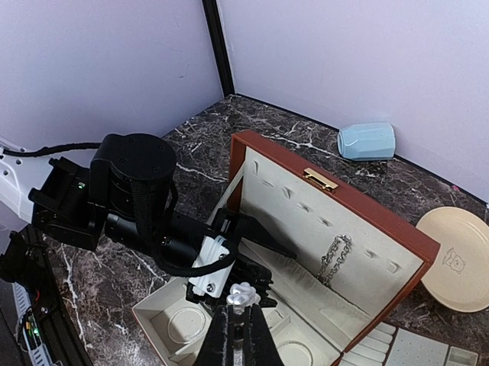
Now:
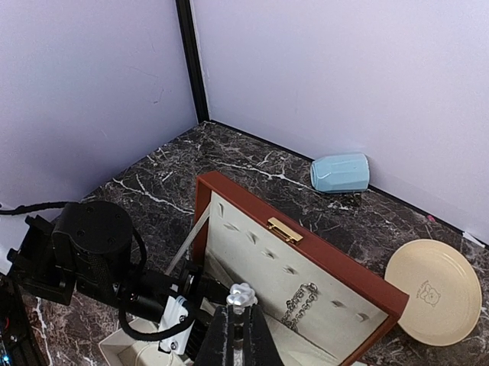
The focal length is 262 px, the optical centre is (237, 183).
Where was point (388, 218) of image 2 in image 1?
[414, 186]
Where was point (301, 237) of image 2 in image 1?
[336, 185]
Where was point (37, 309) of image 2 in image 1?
[67, 280]
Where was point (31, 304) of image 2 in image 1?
[62, 276]
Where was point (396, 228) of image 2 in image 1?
[422, 196]
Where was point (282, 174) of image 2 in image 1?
[309, 143]
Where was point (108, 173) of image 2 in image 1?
hidden
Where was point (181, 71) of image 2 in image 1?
[205, 46]
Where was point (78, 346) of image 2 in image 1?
[109, 314]
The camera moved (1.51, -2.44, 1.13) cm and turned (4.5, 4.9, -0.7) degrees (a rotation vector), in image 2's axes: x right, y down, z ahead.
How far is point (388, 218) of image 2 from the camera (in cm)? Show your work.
Match in image 1: (414, 186)
Lens distortion: too large to triangulate
Depth by eye ≈ 46.7 cm
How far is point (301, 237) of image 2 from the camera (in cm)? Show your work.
Match in image 1: (336, 185)
Lens distortion: too large to triangulate
Depth by eye ≈ 19.9 cm
